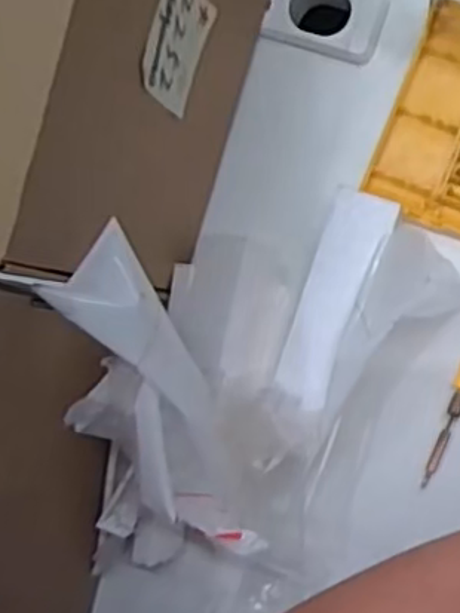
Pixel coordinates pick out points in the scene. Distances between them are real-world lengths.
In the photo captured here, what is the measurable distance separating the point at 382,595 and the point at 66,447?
296 millimetres

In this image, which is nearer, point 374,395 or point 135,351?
point 135,351

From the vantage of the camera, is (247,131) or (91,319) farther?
(247,131)

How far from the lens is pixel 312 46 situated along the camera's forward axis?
0.692 metres

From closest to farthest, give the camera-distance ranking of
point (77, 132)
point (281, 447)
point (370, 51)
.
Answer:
1. point (77, 132)
2. point (281, 447)
3. point (370, 51)

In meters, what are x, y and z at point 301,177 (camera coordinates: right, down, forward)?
(0.058, -0.101, 0.691)

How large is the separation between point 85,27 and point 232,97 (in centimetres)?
24.1

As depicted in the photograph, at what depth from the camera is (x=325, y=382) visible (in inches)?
24.99

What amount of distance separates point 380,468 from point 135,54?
1.161 ft

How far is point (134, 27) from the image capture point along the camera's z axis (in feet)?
1.695

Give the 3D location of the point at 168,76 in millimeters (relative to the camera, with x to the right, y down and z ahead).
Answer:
(-38, -147, 576)

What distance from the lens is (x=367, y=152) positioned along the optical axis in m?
0.684

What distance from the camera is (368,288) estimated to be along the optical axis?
634 mm

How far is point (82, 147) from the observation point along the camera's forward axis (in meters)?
0.500

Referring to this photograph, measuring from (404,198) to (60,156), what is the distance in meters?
0.293

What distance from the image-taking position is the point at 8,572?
1.830 ft

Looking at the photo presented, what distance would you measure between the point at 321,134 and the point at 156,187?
6.14 inches

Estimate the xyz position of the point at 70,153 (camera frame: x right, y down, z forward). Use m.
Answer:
(-0.086, -0.082, 0.489)

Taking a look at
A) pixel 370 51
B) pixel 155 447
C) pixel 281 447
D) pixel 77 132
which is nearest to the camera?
pixel 77 132

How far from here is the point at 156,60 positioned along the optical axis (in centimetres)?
55.4

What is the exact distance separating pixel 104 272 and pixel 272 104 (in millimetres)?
249

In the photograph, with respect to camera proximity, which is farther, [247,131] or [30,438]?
[247,131]

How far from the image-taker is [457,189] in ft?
2.125
